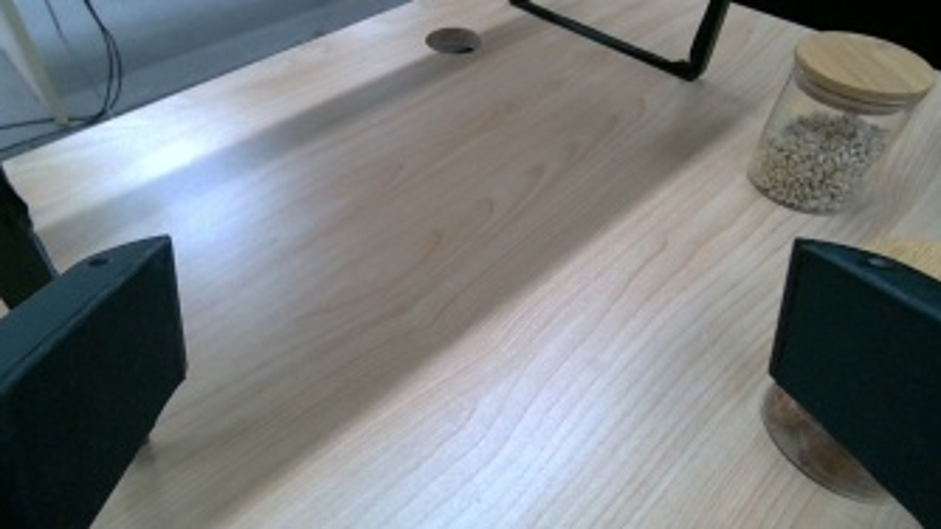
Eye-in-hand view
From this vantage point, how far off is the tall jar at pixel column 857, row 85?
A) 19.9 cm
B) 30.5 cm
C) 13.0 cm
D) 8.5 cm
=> B
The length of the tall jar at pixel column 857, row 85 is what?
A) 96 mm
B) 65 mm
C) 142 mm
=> A
